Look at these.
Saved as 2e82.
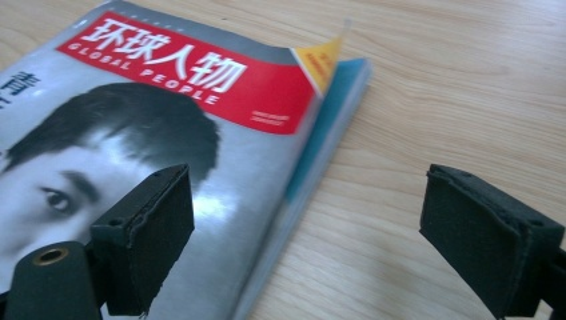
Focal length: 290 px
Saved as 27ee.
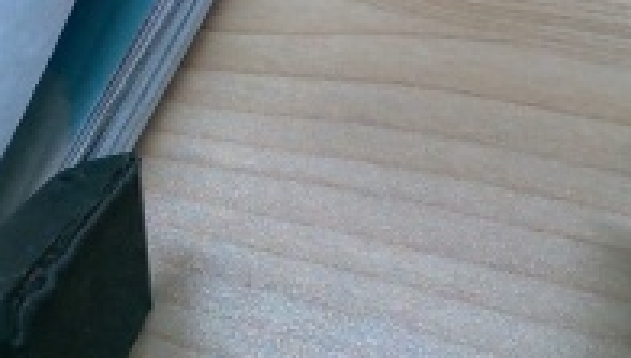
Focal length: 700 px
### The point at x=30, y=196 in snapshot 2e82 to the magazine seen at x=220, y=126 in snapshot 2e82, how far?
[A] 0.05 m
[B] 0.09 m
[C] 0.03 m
[B] 0.09 m

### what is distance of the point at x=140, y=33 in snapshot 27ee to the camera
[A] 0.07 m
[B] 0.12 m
[B] 0.12 m

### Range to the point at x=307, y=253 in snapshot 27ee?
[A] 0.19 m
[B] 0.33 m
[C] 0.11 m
[C] 0.11 m

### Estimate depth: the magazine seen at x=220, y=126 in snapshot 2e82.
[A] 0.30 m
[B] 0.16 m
[B] 0.16 m

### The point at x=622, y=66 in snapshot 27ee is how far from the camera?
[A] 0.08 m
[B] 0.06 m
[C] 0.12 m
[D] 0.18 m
[C] 0.12 m

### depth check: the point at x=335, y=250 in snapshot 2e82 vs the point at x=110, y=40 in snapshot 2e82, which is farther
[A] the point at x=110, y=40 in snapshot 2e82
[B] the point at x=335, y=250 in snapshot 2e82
[A] the point at x=110, y=40 in snapshot 2e82

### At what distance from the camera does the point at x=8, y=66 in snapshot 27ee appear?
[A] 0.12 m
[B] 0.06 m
[A] 0.12 m

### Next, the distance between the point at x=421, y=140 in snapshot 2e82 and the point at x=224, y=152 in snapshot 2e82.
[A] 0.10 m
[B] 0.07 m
[A] 0.10 m

